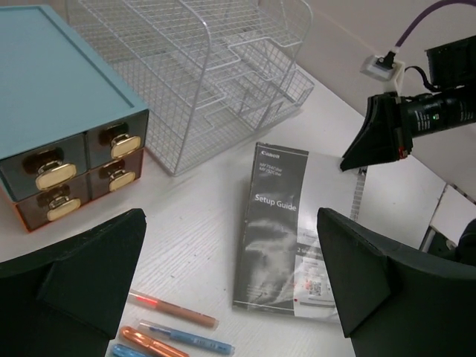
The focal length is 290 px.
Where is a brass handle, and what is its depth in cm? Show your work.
Location: (53, 172)
Edges: (50, 162), (59, 184)
Apparent size = √((59 − 50)² + (184 − 162)²) = 24 px
Real size ≈ 2.4 cm
Distance from the camera = focal length × real size ÷ apparent size = 290 × 2.4 ÷ 24 = 29.0 cm
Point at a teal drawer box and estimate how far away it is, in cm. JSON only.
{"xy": [73, 118], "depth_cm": 30.3}
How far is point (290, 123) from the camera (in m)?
0.67
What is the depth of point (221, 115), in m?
0.61
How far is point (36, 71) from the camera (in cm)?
32.4
